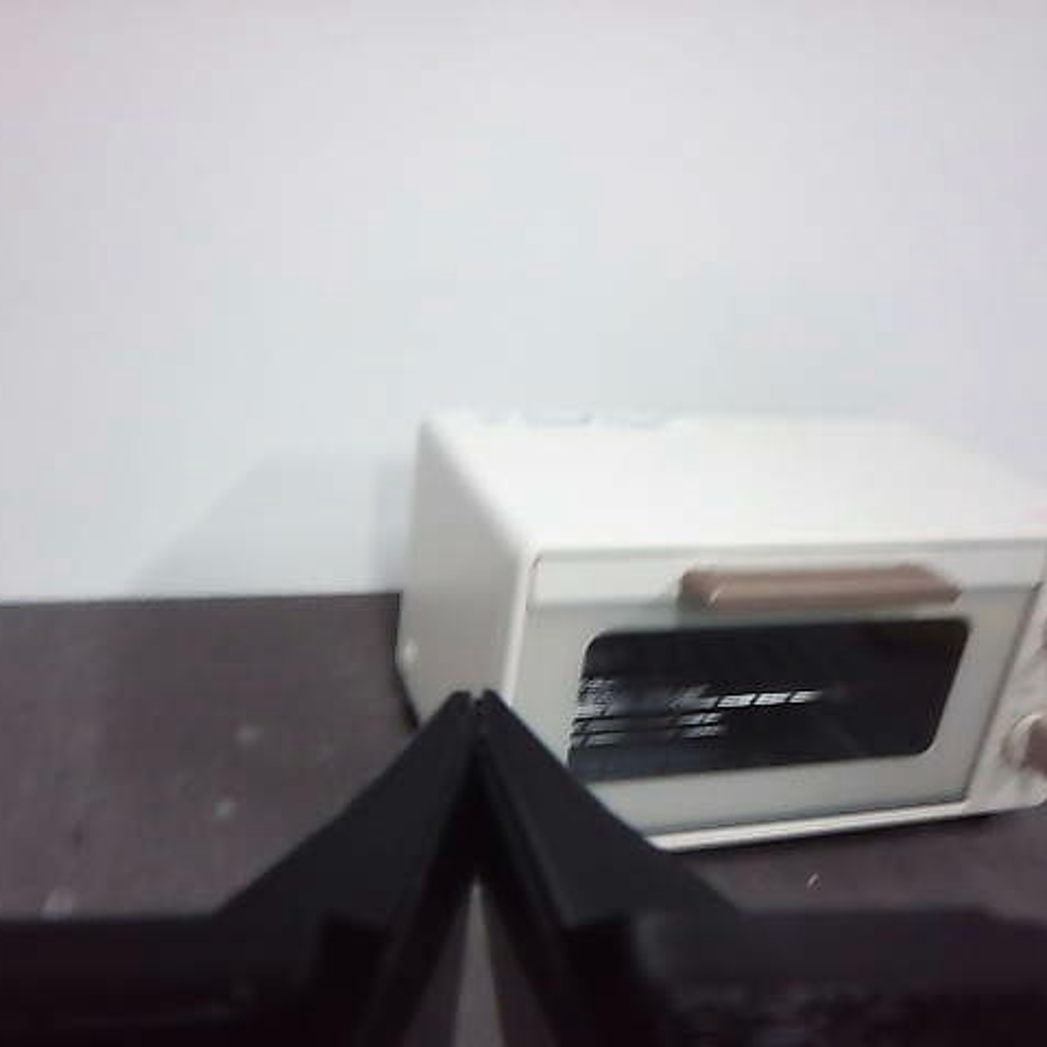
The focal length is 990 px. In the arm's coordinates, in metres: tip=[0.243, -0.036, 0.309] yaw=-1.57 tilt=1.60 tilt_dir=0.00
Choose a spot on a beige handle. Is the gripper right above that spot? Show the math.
Beige handle: pixel (714, 587)
Spot straight below the gripper: below the picture
Gap right in the picture ≈ 0.118 m
Gap up in the picture ≈ 0.305 m
Picture right, in the arm's axes = (cos(yaw), sin(yaw)) = (cos(-1.57), sin(-1.57)) = (0.001, -1.000)
Picture up, in the arm's axes = (-sin(yaw), cos(yaw)) = (1.000, 0.001)
Move = gap right × picture right + gap up × picture up = 0.118 × (0.001, -1.000) + 0.305 × (1.000, 0.001) = (0.305, -0.118) m
New position = tip + move = (0.243, -0.036) + (0.305, -0.118) = (0.548, -0.154) m
Length of the move = √(0.305² + (-0.118)²) = 0.327 m
Lined up (within 0.02 m)? 0.327 ≥ 0.02, so no
